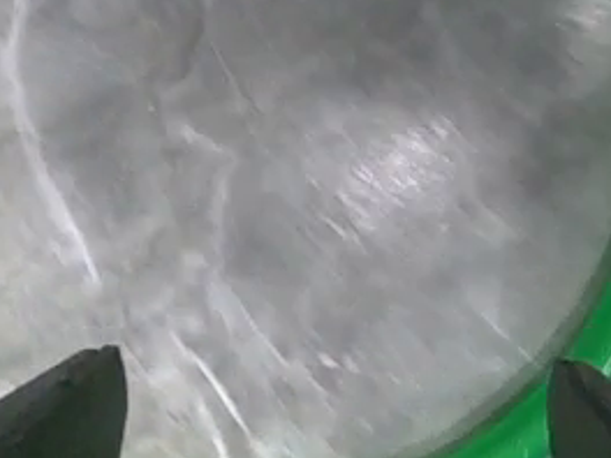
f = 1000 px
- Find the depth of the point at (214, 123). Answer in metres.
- 0.162 metres
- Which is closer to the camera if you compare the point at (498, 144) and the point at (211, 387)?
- the point at (498, 144)
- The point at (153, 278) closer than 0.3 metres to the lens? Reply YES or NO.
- YES
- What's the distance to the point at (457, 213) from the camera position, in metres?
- 0.168 metres
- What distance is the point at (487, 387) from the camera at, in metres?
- 0.189 metres
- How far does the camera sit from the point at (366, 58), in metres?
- 0.155 metres
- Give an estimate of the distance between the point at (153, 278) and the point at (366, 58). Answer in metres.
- 0.056 metres
